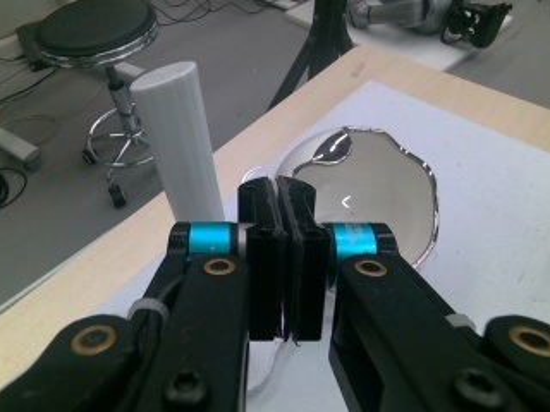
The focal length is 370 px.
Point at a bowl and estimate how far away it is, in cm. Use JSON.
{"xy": [382, 187], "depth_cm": 32.7}
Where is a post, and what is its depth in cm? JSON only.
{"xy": [179, 143], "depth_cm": 11.6}
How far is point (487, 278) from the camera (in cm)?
33.3
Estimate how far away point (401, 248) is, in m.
0.288
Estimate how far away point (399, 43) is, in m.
1.691
